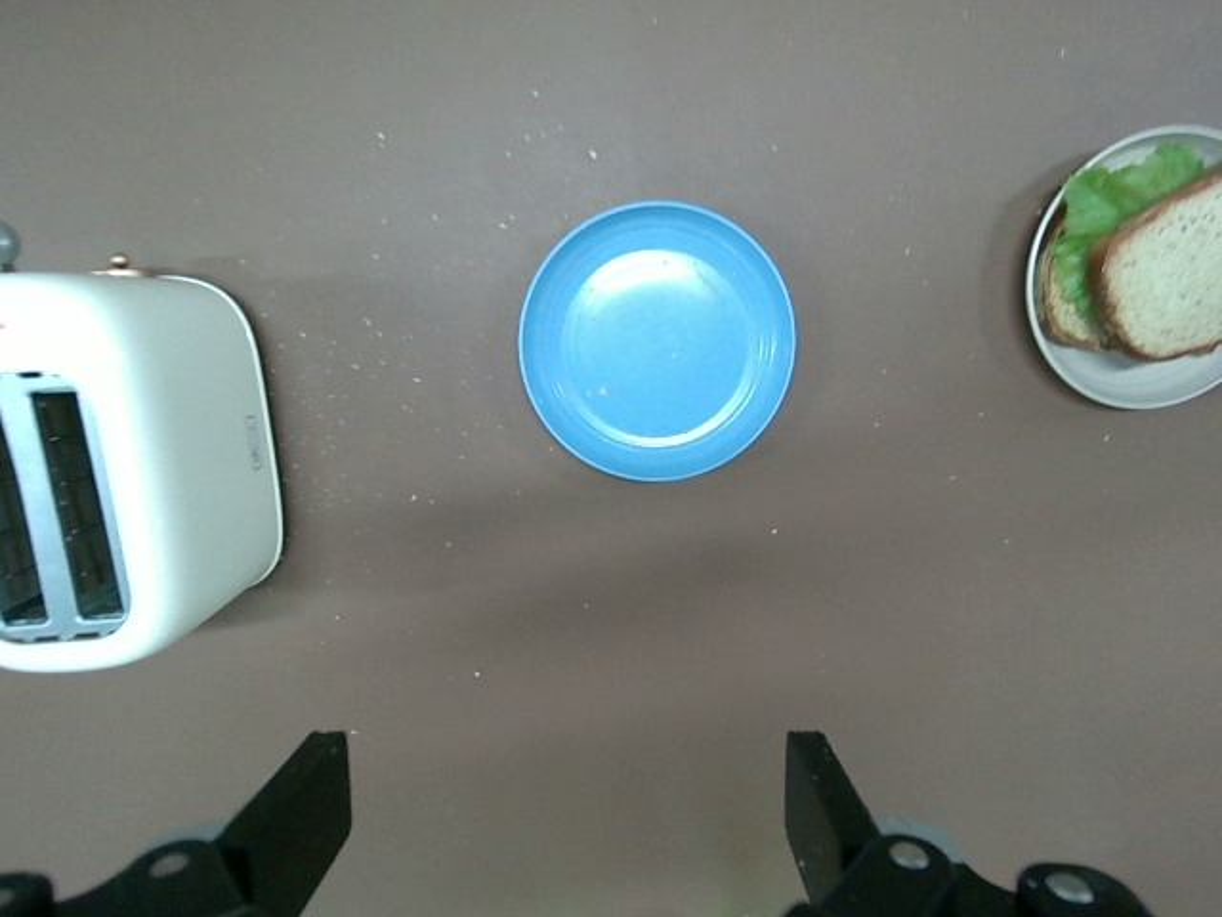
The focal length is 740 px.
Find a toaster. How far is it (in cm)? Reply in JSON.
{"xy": [142, 516], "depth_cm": 40.0}
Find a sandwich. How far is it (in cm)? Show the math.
Pixel: (1131, 258)
Edges: (1129, 165), (1129, 354)
Apparent size = 354 - 165 = 189 px
Physical size ≈ 13.2 cm
Distance = focal length × physical size / apparent size = 740 × 13.2 / 189 = 51.7 cm
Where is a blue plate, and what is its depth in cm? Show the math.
Pixel: (655, 339)
Edges: (657, 203), (657, 480)
Apparent size = 480 - 203 = 277 px
Physical size ≈ 19.8 cm
Distance = focal length × physical size / apparent size = 740 × 19.8 / 277 = 52.9 cm
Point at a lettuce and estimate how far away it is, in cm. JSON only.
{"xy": [1100, 195], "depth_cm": 51.4}
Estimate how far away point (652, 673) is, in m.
0.608
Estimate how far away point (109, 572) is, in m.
0.435
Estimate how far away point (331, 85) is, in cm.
50.7
